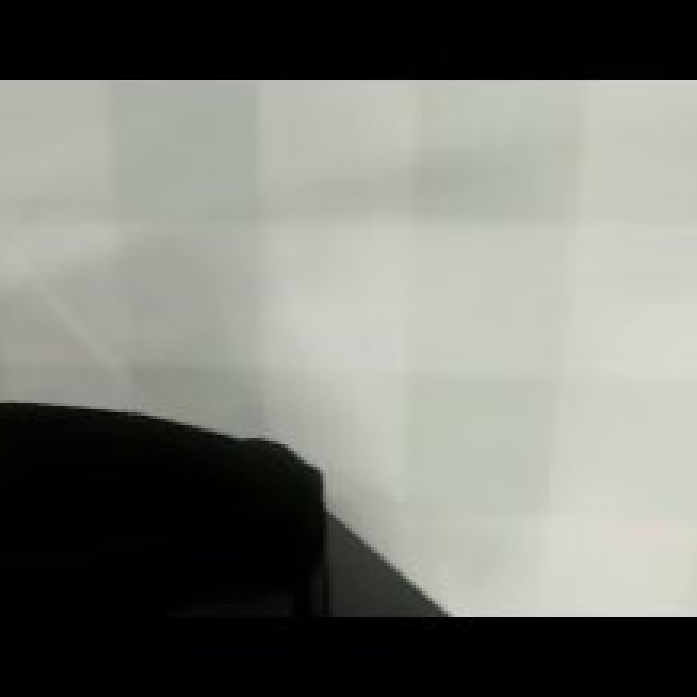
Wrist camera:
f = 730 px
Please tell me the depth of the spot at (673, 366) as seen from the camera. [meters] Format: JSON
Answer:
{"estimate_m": 0.211}
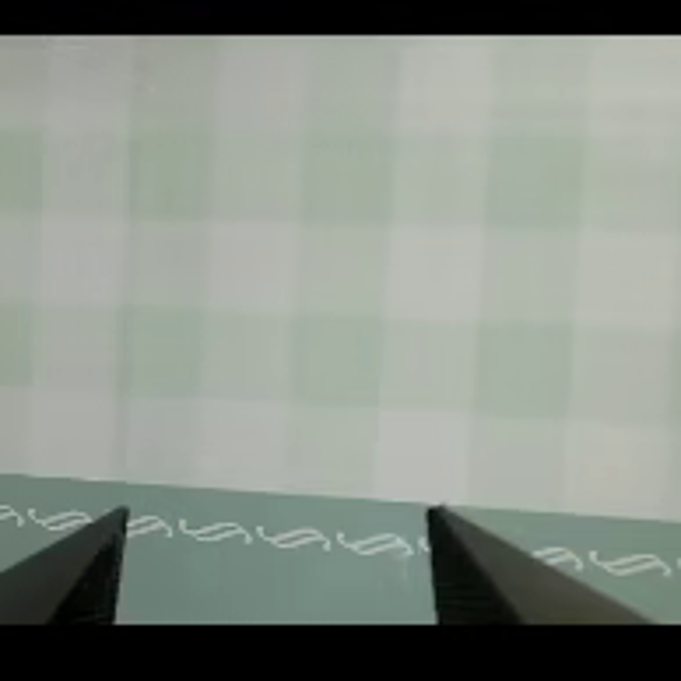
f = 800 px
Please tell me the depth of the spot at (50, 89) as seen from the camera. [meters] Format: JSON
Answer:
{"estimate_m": 0.364}
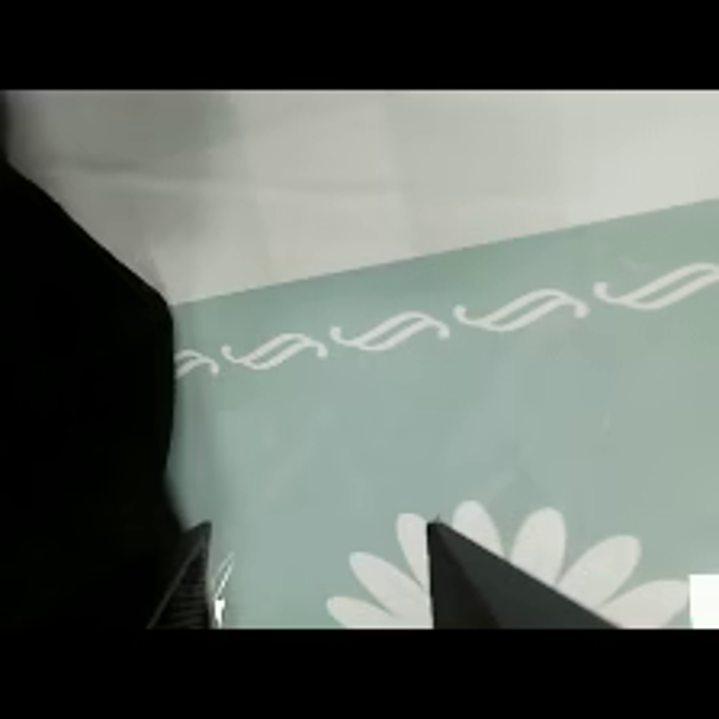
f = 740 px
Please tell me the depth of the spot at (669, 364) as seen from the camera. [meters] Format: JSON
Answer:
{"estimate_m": 0.205}
